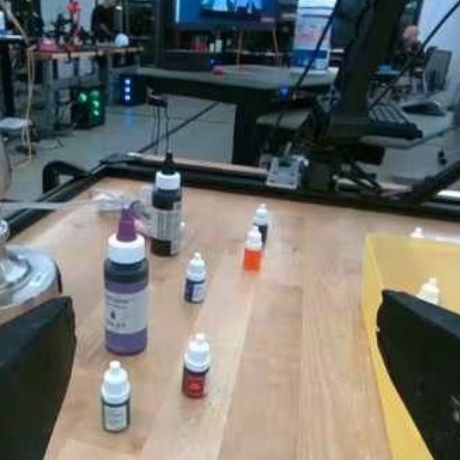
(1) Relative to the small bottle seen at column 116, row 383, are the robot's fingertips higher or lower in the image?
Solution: higher
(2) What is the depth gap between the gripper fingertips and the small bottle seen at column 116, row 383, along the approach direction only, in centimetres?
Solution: 13.5 cm
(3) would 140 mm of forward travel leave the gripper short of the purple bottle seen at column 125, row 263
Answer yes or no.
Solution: yes
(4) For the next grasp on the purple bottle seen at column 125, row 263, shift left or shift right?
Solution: left
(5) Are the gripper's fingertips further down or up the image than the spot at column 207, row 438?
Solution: up
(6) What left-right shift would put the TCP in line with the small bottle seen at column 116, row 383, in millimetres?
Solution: 51 mm to the left
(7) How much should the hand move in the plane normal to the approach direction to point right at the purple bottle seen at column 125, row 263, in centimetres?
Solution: 5.1 cm to the left, 8.4 cm down
